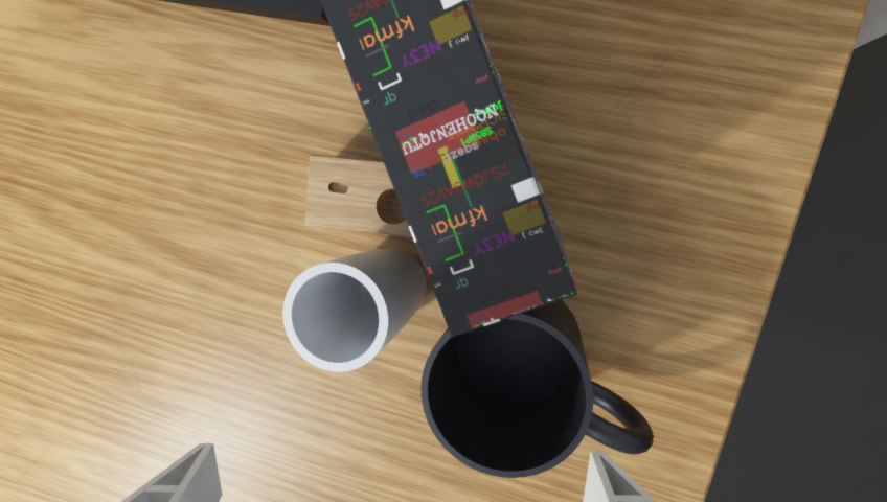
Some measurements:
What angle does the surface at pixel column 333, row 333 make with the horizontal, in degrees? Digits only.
89

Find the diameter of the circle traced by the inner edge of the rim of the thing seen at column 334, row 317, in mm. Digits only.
39

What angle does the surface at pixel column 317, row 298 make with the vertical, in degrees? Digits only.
1

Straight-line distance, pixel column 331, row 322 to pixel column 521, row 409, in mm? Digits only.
110

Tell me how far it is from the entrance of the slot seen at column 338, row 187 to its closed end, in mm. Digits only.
4

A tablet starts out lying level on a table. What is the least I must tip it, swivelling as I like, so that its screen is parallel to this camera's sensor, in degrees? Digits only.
13

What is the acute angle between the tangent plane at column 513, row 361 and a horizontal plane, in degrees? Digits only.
0

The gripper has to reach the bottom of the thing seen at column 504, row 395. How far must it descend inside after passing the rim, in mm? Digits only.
72

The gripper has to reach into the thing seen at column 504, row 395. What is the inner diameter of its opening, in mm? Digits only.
64

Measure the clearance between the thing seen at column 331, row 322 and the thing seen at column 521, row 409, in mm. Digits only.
19

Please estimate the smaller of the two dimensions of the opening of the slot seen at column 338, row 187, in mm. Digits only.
5

